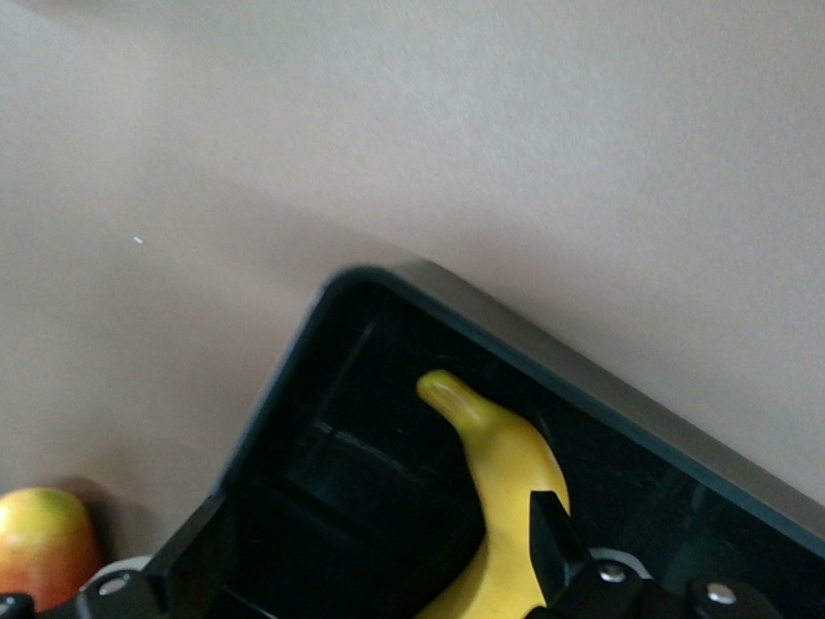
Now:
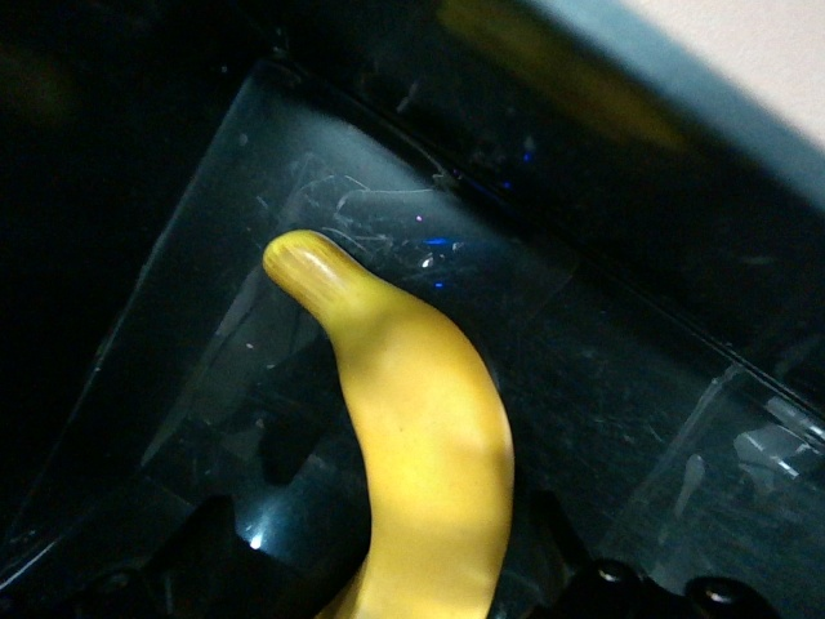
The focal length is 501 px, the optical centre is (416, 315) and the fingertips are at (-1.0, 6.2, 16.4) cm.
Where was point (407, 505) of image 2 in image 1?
[509, 530]
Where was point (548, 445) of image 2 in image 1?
[587, 488]
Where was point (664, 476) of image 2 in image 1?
[661, 506]
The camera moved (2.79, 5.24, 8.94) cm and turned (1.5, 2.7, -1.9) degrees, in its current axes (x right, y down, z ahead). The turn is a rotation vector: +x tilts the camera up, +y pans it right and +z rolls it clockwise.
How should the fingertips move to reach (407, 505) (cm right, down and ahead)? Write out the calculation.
In image 1: (509, 530)
Lens distortion: small
Corrected for the turn = (509, 530) rotated by (-1.5, -2.7, 1.9) degrees = (478, 547)
Disparity in x = 478 − 407 = 71 px
Pixels from centre = 478 − 416 = 62 px
Depth = (focal length × move right − pixels from centre × move ahead) ÷ disparity = (501 × 2.79 − 62 × 8.94) ÷ 71 = (1397.79 − 554.28) ÷ 71 = 843.51 ÷ 71 = 11.9 cm
Right of the camera = (x − centre x) × depth ÷ focal length = (407 − 416) × 11.9 ÷ 501 = -0.2 cm
Down from the camera = (y − centre y) × depth ÷ focal length = (505 − 315) × 11.9 ÷ 501 = 4.5 cm
Offset = (right, down, depth) − fingertips = (-0.2, 4.5, 11.9) − (-1.0, 6.2, 16.4) = (0.8, -1.7, -4.5) cm
Would the fingertips close on that exact spot? no
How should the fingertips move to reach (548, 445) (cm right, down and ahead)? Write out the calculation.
In image 1: (587, 488)
Lens distortion: small
Corrected for the turn = (587, 488) rotated by (-1.5, -2.7, 1.9) degrees = (557, 505)
Disparity in y = 505 − 445 = 60 px
Pixels from centre = 505 − 315 = 190 px
Depth = (focal length × move down − pixels from centre × move ahead) ÷ disparity = (501 × 5.24 − 190 × 8.94) ÷ 60 = (2625.24 − 1698.6) ÷ 60 = 926.64 ÷ 60 = 15.4 cm
Right of the camera = (x − centre x) × depth ÷ focal length = (548 − 416) × 15.4 ÷ 501 = 4.1 cm
Down from the camera = (y − centre y) × depth ÷ focal length = (445 − 315) × 15.4 ÷ 501 = 4.0 cm
Offset = (right, down, depth) − fingertips = (4.1, 4.0, 15.4) − (-1.0, 6.2, 16.4) = (5.1, -2.2, -1.0) cm
Would the fingertips close on that exact spot? no
